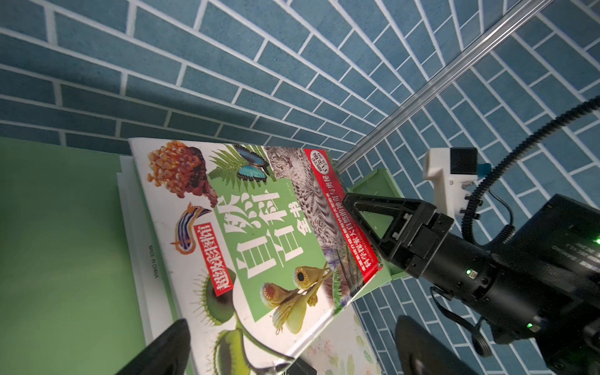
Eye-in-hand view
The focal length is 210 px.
1. What's the camera's distance to the surface at (417, 338)? In inches, please. Round it. Digits only.
3
2. What's the depth of the surface at (324, 45) in this frame? In inches, please. Round it. Digits only.
14
3. From this vantage point, how far off is the surface at (212, 342)? In inches, please. Round it. Digits only.
5
